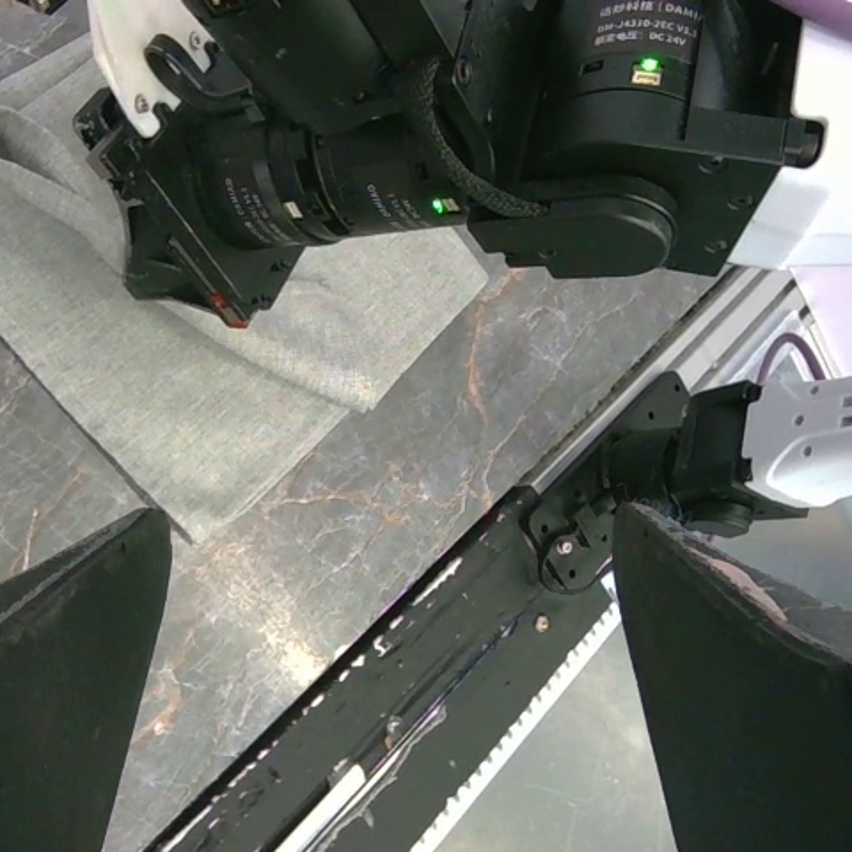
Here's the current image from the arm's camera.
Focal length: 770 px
<question>What is the projected distance from the fingertips to the cloth seen at 205,400 along the approach direction?</question>
<answer>20.3 cm</answer>
<question>Is the cloth seen at 205,400 on the gripper's right or left side?</question>
<answer>Left</answer>
